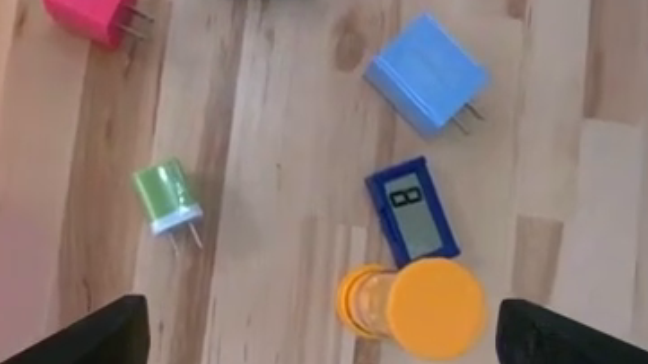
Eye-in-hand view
**Question:** distance from fingertips to the orange hourglass at pixel column 413, row 303? Measure in mm. Return JSON.
**Answer:** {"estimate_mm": 148}

